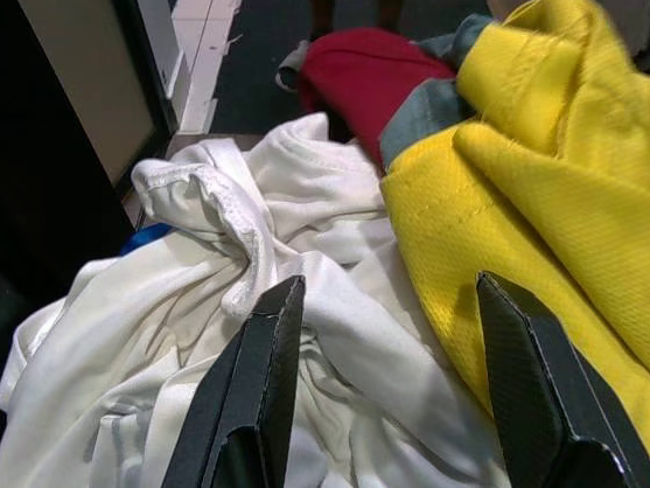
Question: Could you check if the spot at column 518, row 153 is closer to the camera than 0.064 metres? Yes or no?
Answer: No

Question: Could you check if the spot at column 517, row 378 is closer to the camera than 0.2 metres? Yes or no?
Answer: Yes

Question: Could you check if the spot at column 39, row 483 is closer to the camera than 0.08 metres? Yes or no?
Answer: No

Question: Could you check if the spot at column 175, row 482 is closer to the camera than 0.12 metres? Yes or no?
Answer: Yes

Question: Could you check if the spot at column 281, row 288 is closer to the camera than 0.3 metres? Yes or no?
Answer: Yes

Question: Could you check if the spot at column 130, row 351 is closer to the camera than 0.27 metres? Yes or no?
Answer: Yes

